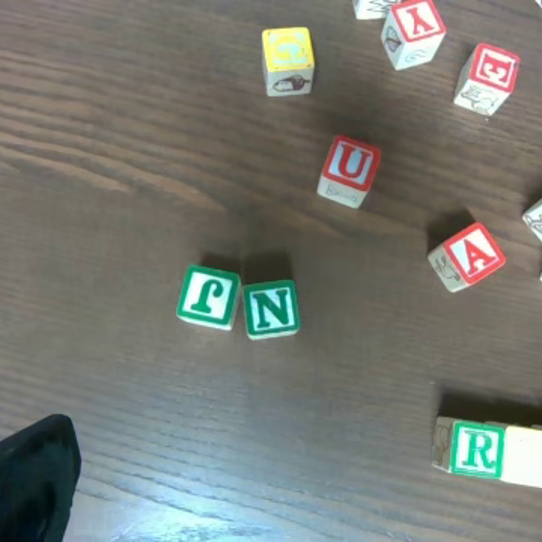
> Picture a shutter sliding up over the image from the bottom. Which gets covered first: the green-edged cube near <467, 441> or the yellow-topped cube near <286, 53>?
The green-edged cube
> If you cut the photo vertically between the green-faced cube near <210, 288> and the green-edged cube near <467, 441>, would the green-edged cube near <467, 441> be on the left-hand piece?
No
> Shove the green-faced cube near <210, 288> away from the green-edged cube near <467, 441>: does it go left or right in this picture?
Left
